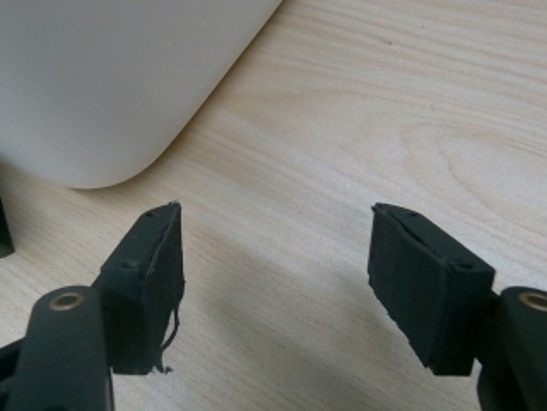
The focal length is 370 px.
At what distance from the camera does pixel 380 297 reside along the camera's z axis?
9.9 cm

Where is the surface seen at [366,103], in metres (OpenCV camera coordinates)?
(0.036, -0.040, 0.150)

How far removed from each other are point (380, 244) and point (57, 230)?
115 millimetres

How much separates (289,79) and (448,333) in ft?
0.390

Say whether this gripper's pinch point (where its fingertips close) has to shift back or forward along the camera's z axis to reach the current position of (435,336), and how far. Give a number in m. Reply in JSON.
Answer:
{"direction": "back", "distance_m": 0.040}

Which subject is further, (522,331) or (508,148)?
(508,148)

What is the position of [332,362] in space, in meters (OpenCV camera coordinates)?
(0.017, 0.045, 0.109)

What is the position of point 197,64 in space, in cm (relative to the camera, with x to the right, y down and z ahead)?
(-2.7, -5.0, 12.9)

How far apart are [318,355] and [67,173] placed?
0.098 metres

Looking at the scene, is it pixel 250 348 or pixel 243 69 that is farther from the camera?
pixel 243 69

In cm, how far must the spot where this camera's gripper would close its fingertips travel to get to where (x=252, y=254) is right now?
1.8

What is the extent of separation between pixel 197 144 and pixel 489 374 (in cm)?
11.7

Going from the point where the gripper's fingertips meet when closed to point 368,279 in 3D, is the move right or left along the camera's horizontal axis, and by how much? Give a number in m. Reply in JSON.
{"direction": "right", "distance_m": 0.030}

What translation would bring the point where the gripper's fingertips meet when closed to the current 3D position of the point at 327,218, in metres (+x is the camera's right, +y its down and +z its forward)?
(0.018, -0.002, 0.016)

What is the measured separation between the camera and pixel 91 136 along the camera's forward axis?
0.108 metres

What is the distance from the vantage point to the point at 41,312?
0.058 m

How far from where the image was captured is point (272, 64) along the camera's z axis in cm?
16.3

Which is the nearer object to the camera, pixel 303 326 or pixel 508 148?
pixel 303 326

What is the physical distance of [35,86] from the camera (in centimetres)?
8.9

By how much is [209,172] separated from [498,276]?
0.332 feet

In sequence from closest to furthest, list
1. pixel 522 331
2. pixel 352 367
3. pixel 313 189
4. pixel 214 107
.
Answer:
1. pixel 522 331
2. pixel 352 367
3. pixel 313 189
4. pixel 214 107

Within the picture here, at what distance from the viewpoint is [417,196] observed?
5.15 inches

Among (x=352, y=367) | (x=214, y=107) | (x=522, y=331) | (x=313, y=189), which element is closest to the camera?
(x=522, y=331)

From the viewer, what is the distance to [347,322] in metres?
0.114

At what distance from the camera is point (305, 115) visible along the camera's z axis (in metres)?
0.149

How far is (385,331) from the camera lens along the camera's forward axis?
11.2 centimetres

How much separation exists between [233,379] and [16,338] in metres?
0.074
